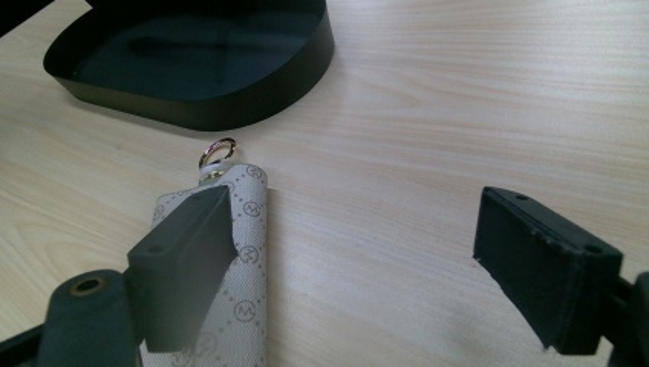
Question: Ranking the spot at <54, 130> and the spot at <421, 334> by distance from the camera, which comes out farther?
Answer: Checking the spot at <54, 130> against the spot at <421, 334>, the farther from the camera turns out to be the spot at <54, 130>.

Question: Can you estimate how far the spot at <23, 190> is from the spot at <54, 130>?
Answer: The distance of the spot at <54, 130> from the spot at <23, 190> is about 6.6 centimeters.

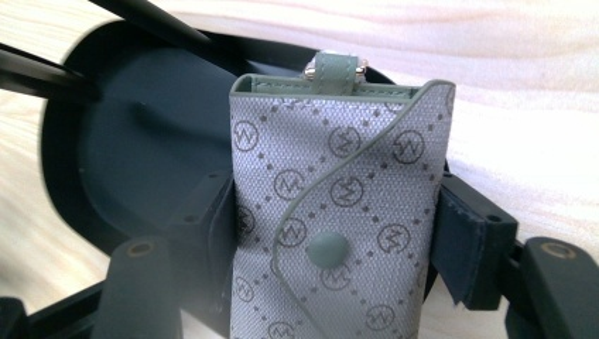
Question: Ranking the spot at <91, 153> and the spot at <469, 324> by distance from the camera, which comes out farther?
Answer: Checking the spot at <91, 153> against the spot at <469, 324>, the farther from the camera turns out to be the spot at <91, 153>.

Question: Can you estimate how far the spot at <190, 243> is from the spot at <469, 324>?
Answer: The distance of the spot at <469, 324> from the spot at <190, 243> is about 13.7 centimeters.

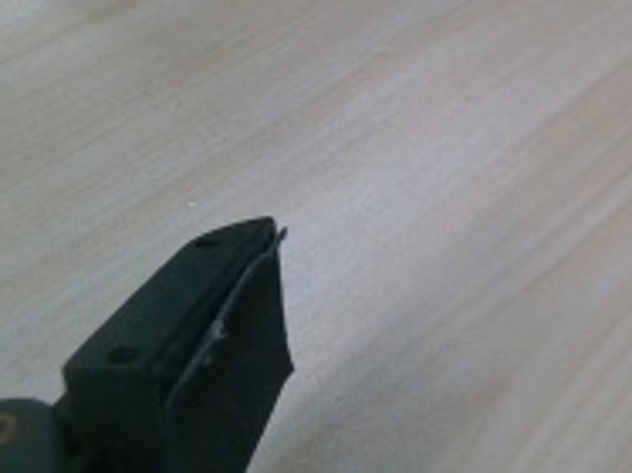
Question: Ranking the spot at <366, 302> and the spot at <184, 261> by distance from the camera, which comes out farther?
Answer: Checking the spot at <366, 302> against the spot at <184, 261>, the farther from the camera turns out to be the spot at <366, 302>.

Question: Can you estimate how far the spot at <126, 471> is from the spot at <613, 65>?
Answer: The distance of the spot at <613, 65> from the spot at <126, 471> is about 15.7 centimeters.

